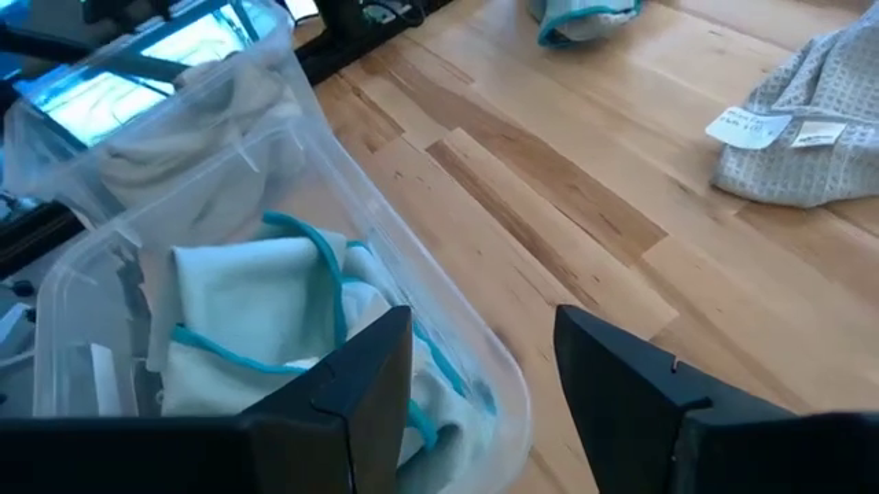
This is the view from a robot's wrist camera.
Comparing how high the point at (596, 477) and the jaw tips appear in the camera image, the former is lower.
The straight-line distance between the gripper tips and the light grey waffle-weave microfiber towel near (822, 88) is 39.9 centimetres.
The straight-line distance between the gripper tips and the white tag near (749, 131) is 34.0 centimetres.
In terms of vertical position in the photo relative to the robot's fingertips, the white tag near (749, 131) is further up.
